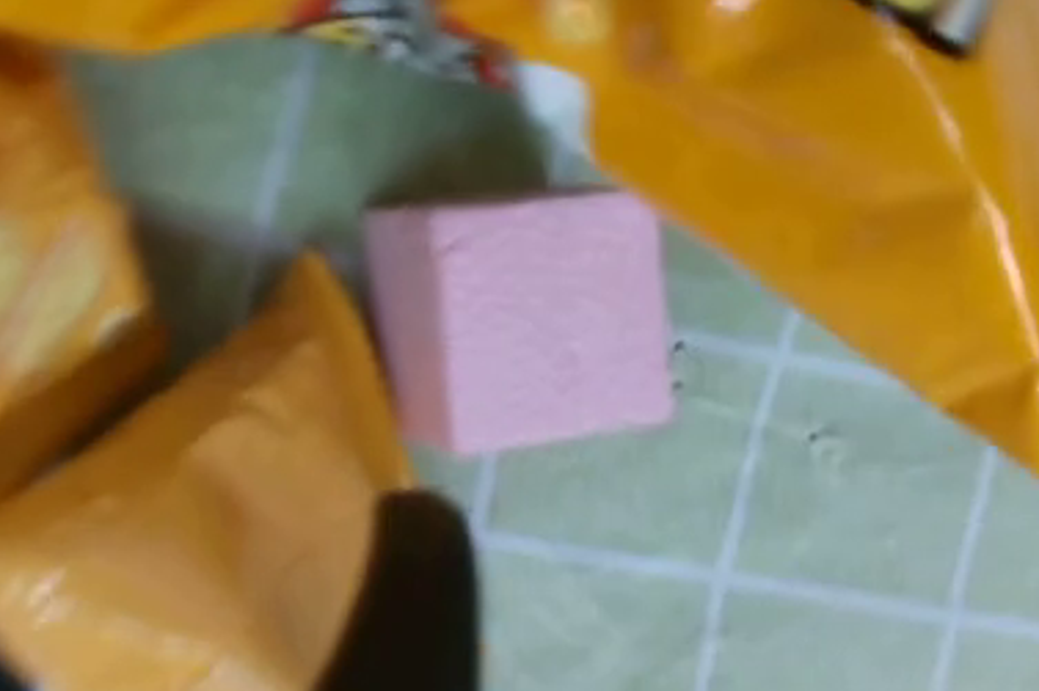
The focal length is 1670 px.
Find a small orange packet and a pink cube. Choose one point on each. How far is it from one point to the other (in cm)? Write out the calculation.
Small orange packet: at (172, 585), depth ≈ 23.2 cm
Pink cube: at (522, 309), depth ≈ 25.2 cm
Difference in the image plane ≈ 6.3 cm
Depth difference = 25.2 - 23.2 = 2.0 cm
Distance = √(difference in the image plane² + depth difference²) = √(6.3² + 2.0²) = 6.6 cm
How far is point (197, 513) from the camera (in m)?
0.236
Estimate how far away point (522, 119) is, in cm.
28.1
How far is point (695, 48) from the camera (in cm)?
20.7
